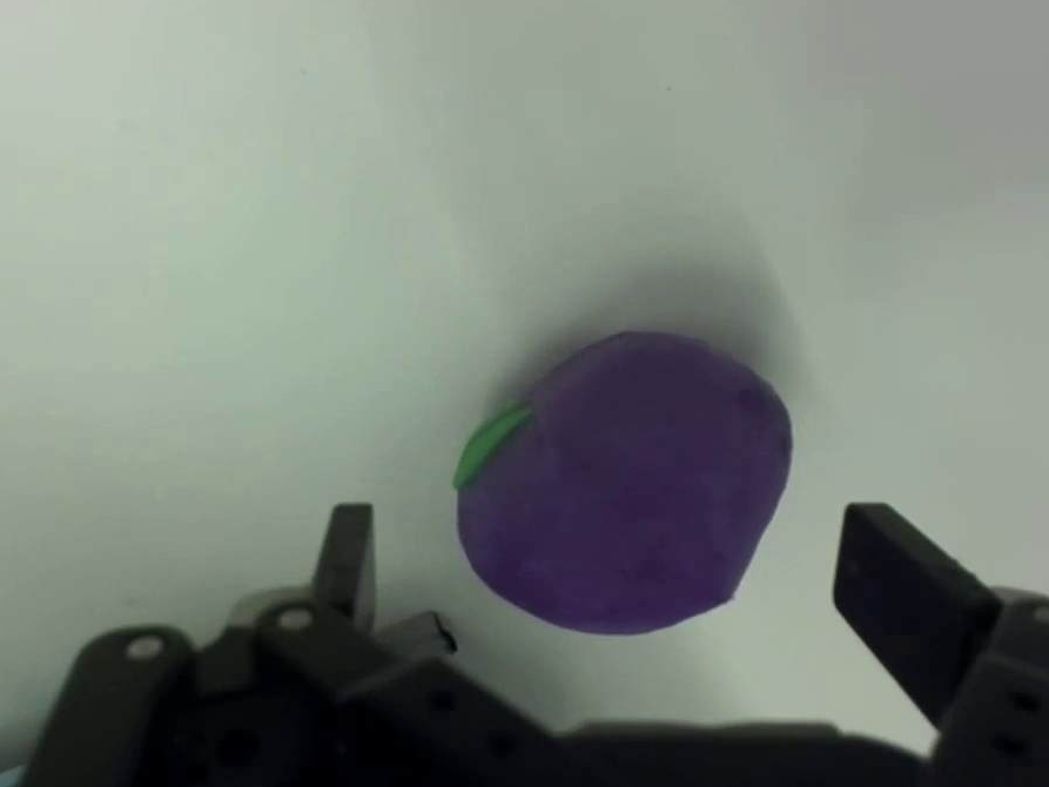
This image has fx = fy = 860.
What's the distance from my viewpoint to the purple plushy?
(A) 0.196 m
(B) 0.517 m
(C) 0.319 m
A

The purple plushy: how wide?
(A) 0.107 m
(B) 0.036 m
(C) 0.063 m
C

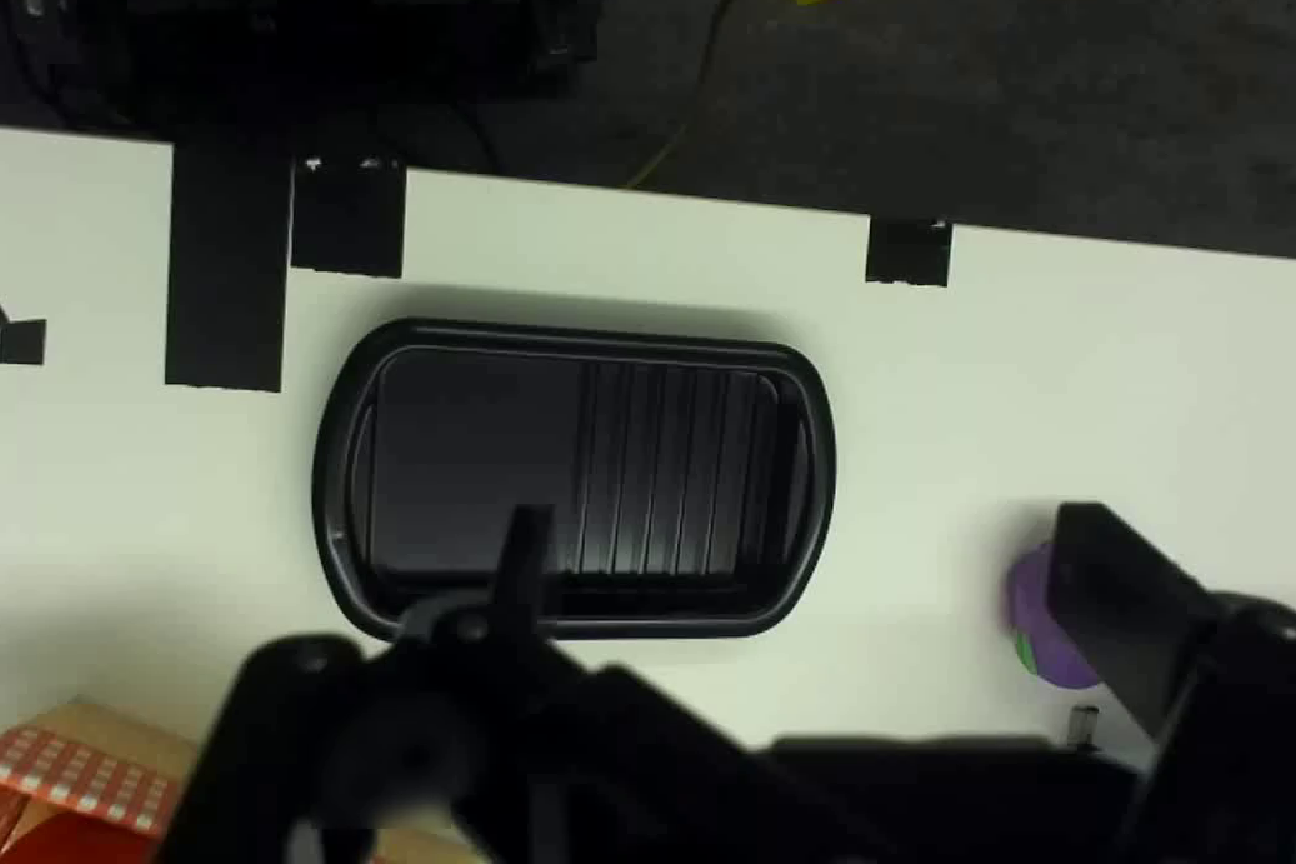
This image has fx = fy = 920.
What's the distance from my viewpoint to the black tray?
(A) 0.281 m
(B) 0.167 m
(C) 0.473 m
C

The black tray: how wide?
(A) 0.268 m
(B) 0.089 m
(C) 0.154 m
C

